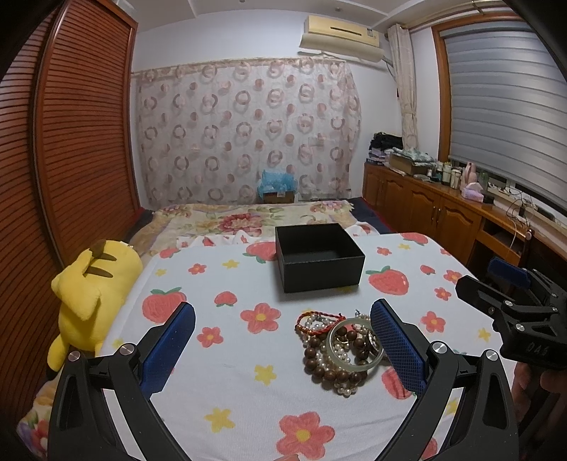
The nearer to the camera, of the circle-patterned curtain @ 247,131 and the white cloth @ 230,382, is the white cloth.
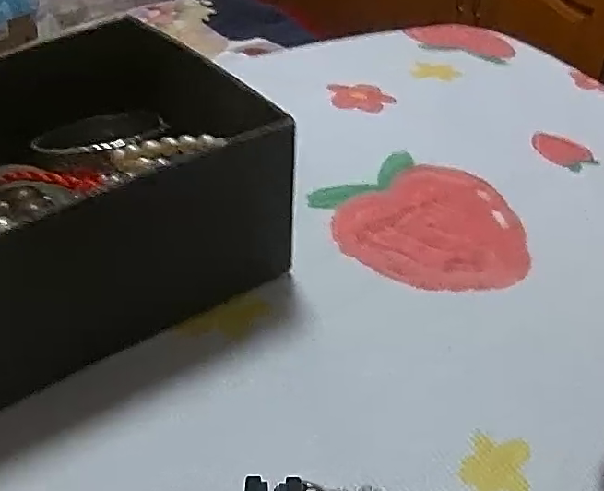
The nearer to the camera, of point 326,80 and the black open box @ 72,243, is the black open box @ 72,243.
